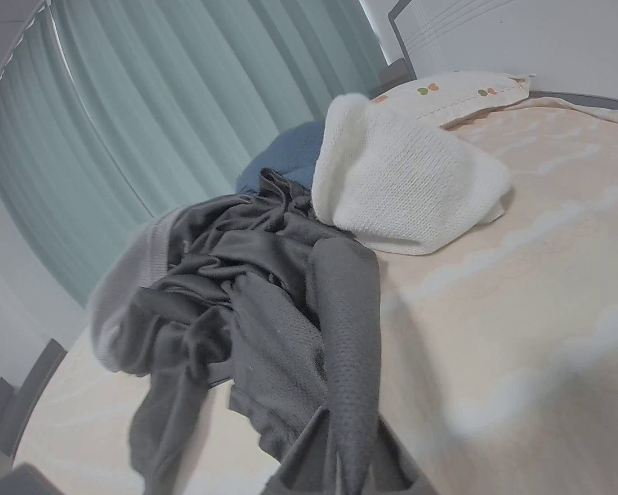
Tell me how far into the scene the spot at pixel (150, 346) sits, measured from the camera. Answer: The spot at pixel (150, 346) sits about 0.177 meters away.
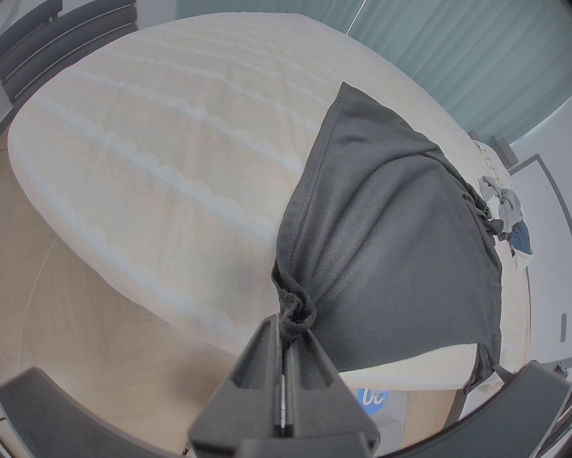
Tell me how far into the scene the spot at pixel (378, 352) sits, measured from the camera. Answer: The spot at pixel (378, 352) sits about 0.138 meters away.
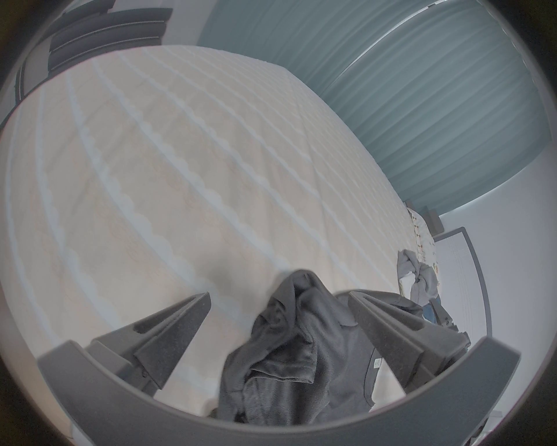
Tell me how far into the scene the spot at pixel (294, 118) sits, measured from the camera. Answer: The spot at pixel (294, 118) sits about 0.375 meters away.
